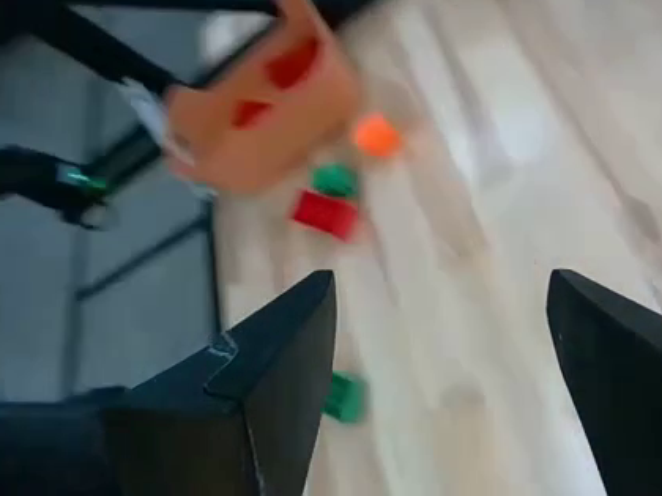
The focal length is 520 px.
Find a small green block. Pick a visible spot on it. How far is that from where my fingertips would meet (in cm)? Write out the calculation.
Where the fingertips would meet: pixel (456, 295), depth ≈ 10.9 cm
Small green block: pixel (347, 396), depth ≈ 38.4 cm
Ahead = object depth - fingertip depth = 38.4 - 10.9 = 27.5 cm
Right of the fingertips ≈ -5.5 cm
Down from the fingertips ≈ 12.3 cm
Total distance = sqrt(ahead^2 + right^2 + down^2) = sqrt(27.5^2 + (-5.5)^2 + 12.3^2) = 30.6 cm
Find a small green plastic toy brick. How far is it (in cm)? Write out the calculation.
Pixel: (336, 180)
Opposite edges: (312, 181), (357, 181)
Span in the image = 357 - 312 = 45 px
True span ≈ 4.0 cm
Distance from the camera = focal length * true span / span in the image = 520 * 4.0 / 45 = 46.2 cm
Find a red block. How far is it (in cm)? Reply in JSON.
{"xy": [325, 213], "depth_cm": 46.1}
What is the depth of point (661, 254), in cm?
32.9
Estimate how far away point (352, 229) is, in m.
0.463
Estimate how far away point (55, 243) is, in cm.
252.4
